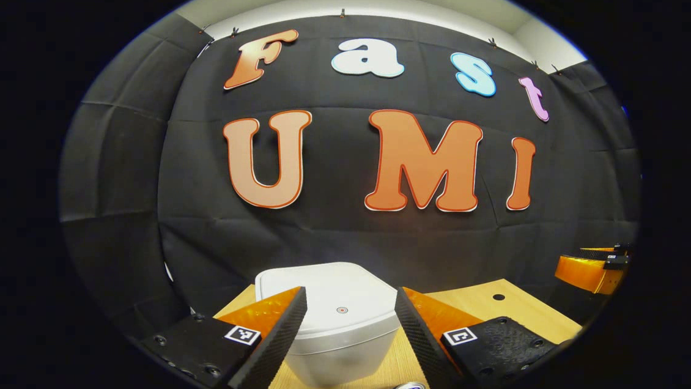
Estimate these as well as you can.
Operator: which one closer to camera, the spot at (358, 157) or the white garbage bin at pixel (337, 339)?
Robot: The white garbage bin at pixel (337, 339).
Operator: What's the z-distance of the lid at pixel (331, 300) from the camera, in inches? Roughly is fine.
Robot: 10 inches.
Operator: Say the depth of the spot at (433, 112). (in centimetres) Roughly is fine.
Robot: 54 centimetres.
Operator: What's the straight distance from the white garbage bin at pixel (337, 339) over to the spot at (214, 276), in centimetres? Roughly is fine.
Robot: 78 centimetres.
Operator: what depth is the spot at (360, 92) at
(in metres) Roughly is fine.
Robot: 0.53 metres.
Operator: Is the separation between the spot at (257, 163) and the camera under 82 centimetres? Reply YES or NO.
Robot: YES.
